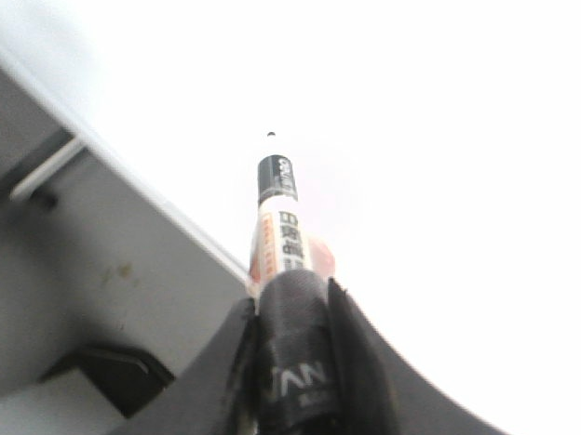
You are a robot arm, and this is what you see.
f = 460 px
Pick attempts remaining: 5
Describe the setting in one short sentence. A bright white surface with a straight edge sits above a blurry grey area.
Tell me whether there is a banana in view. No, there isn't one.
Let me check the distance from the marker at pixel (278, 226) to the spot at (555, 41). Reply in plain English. Around 214 millimetres.
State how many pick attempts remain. 5 attempts
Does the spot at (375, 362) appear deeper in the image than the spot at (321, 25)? no
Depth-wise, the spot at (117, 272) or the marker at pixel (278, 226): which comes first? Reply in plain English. The marker at pixel (278, 226), by the look of it.
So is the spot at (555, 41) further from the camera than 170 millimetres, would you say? yes
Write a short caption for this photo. Whiteboard marker held in a dark gripper
